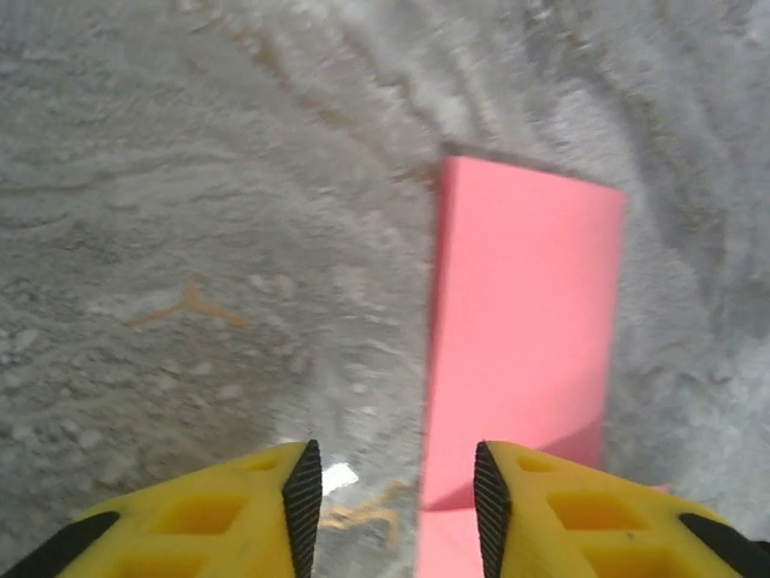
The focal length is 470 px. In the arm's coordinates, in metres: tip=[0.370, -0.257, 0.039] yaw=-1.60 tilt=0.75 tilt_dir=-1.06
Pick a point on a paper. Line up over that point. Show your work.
Paper: at (523, 312)
Where the gripper would land: (336, 432)
Gap right in the picture ~ 0.068 m
Gap up in the picture ~ 0.023 m
Picture right, in the arm's axes = (cos(yaw), sin(yaw)) = (cos(-1.60), sin(-1.60)) = (-0.029, -1.000)
Picture up, in the arm's axes = (-sin(yaw), cos(yaw)) = (1.000, -0.029)
Move = gap right * picture right + gap up * picture up = 0.068 * (-0.029, -1.000) + 0.023 * (1.000, -0.029) = (0.021, -0.069) m
Target = tip + move = (0.370, -0.257) + (0.021, -0.069) = (0.391, -0.326) m
Length of the move = sqrt(0.021**2 + (-0.069)**2) = 0.072 m
Lined up before moving (within 0.02 m)? 0.072 >= 0.02, so no
